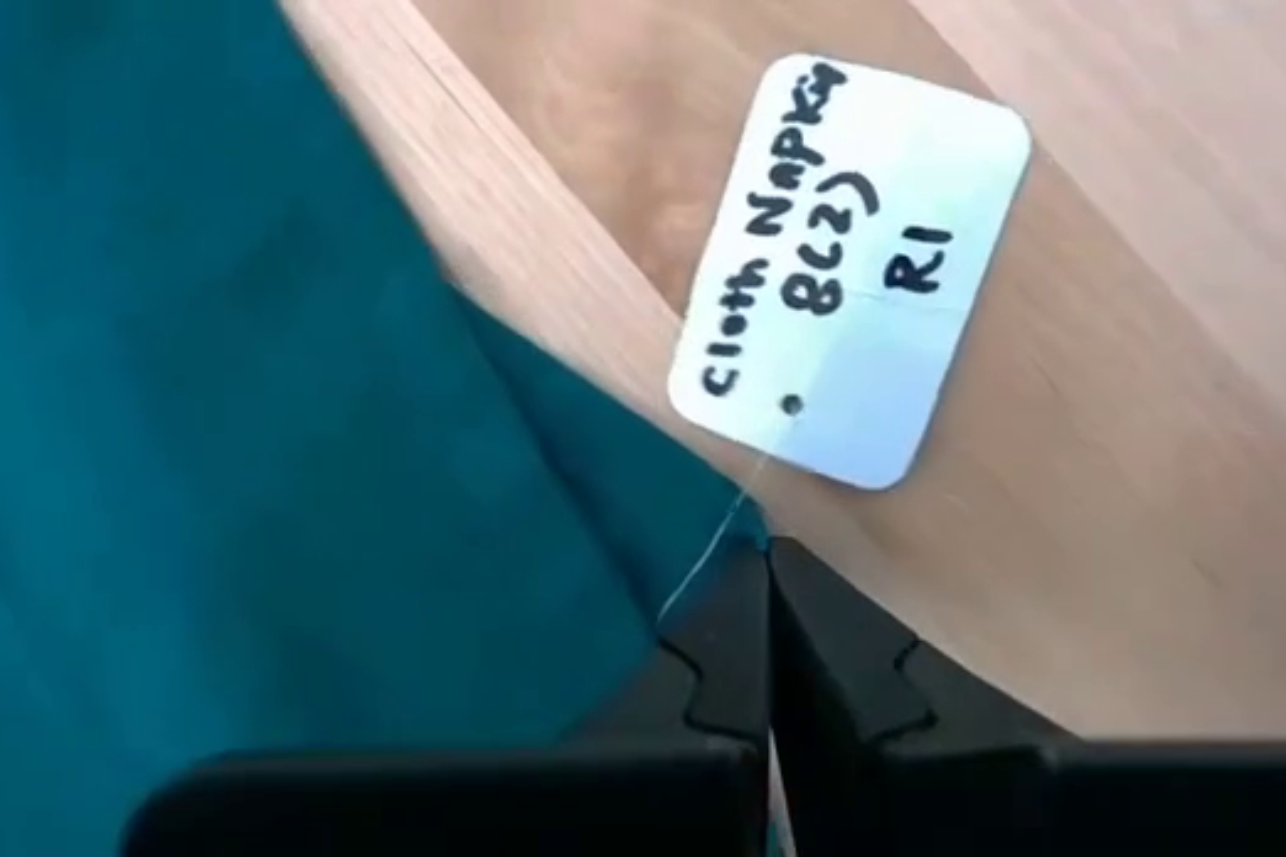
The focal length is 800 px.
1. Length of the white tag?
5.1 centimeters.
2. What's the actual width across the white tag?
3.5 centimeters.
